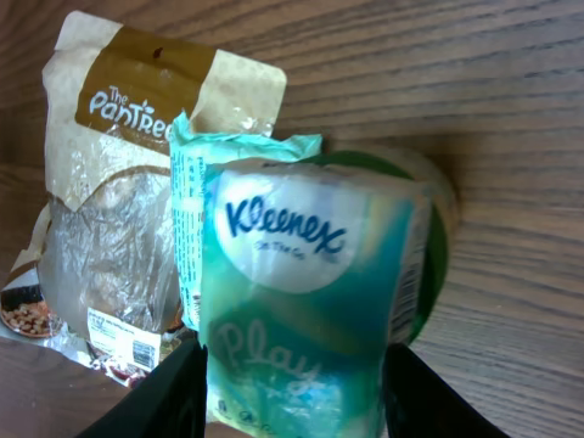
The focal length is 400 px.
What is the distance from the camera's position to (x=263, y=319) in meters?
0.088

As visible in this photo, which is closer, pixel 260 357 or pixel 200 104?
pixel 260 357

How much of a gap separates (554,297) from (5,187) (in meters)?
0.386

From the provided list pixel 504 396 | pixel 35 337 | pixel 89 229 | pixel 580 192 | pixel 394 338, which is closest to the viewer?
pixel 394 338

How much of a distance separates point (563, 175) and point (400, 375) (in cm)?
12.7

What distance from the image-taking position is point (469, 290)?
181mm

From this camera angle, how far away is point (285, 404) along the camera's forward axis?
0.091 metres

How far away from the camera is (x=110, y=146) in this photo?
0.226m

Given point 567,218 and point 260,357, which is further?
point 567,218

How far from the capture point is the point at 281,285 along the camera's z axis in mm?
85

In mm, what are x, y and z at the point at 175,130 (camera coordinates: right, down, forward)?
(-56, -43, 193)

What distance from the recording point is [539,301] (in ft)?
0.553

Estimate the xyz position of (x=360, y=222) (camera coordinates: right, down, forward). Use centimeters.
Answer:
(1.4, 0.1, 8.0)

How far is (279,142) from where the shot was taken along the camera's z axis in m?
0.175

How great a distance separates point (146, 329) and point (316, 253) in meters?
0.193

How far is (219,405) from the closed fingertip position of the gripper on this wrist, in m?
0.025

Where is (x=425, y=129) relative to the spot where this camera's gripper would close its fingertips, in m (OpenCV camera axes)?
(0.057, -0.075, 0.080)

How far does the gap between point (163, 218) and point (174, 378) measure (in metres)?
0.168

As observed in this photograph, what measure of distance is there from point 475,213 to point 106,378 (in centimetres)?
30.4

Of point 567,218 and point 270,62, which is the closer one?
point 567,218

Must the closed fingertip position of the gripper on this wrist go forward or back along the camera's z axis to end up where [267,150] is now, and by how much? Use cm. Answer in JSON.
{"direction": "forward", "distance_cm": 8.0}

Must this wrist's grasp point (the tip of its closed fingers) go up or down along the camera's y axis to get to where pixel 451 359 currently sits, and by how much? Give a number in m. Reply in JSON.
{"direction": "down", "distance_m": 0.035}

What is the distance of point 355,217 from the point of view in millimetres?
80

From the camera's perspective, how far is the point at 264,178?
8.5 centimetres

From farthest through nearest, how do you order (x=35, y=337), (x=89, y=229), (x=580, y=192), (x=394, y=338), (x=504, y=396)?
(x=35, y=337)
(x=89, y=229)
(x=504, y=396)
(x=580, y=192)
(x=394, y=338)

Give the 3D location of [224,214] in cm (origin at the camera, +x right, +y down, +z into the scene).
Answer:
(-1.5, -0.1, 8.9)

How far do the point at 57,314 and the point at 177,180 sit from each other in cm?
15.1
